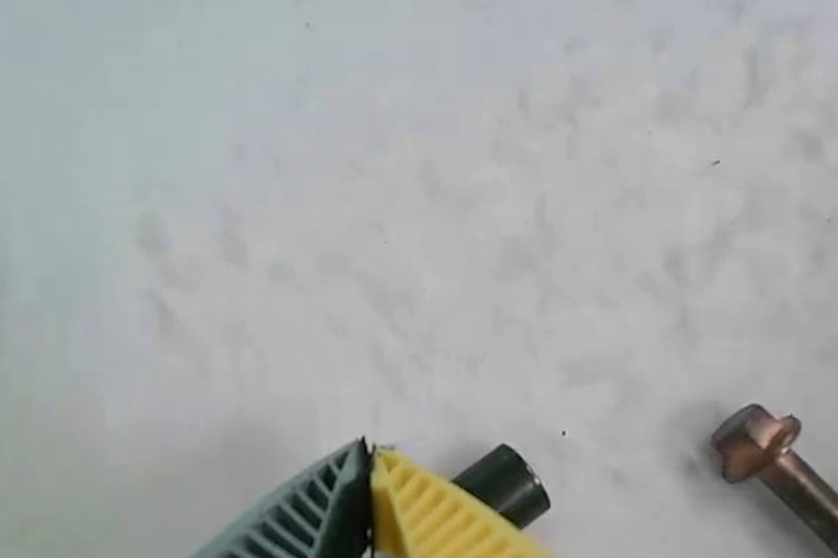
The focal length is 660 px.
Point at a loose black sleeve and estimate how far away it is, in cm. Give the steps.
Pixel: (506, 481)
Edge pixels: (478, 461), (536, 518)
Size in the image = sqrt((536 - 478)**2 + (518 - 461)**2) = 81 px
Real size ~ 1.8 cm
Distance from the camera = focal length * real size / size in the image = 660 * 1.8 / 81 = 14.7 cm
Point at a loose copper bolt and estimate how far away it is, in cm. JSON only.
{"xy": [789, 468], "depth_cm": 15.0}
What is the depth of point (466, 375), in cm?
17.0
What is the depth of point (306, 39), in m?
0.21
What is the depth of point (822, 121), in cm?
18.6
